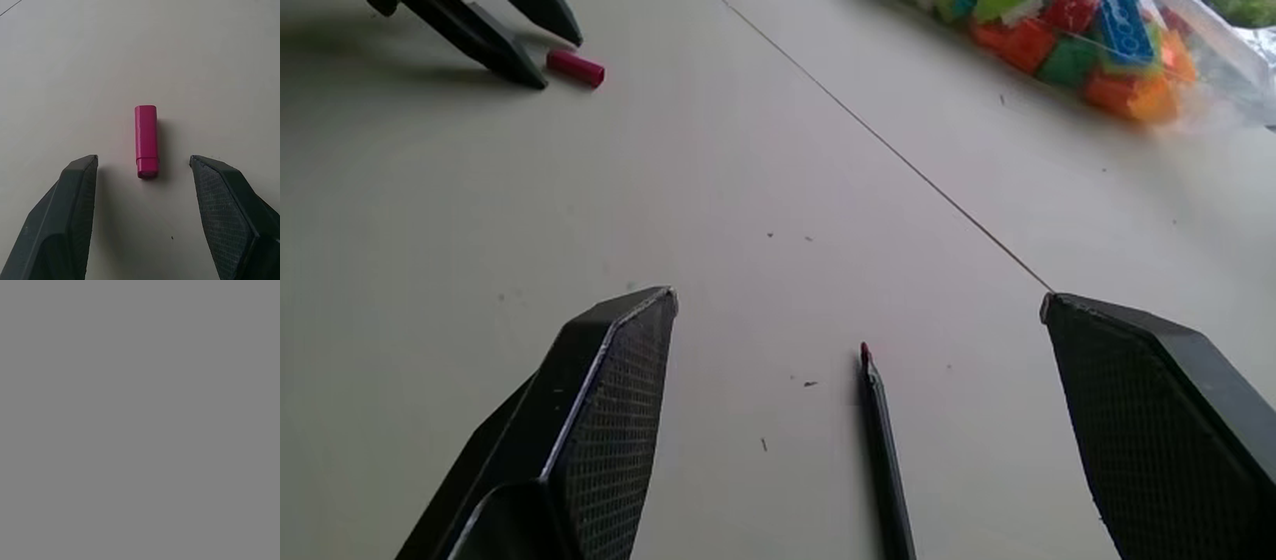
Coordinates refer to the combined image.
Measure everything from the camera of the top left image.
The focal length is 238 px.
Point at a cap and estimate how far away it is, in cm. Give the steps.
Position in the image: (146, 141)
Edge pixels: (144, 105), (148, 178)
Span in pixels = √((148 − 144)² + (178 − 105)²) = 73 px
Actual span ≈ 3.2 cm
Distance from the camera = focal length × actual span ÷ span in pixels = 238 × 3.2 ÷ 73 = 10.4 cm
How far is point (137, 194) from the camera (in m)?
0.101
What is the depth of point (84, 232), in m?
0.073
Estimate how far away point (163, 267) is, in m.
0.085
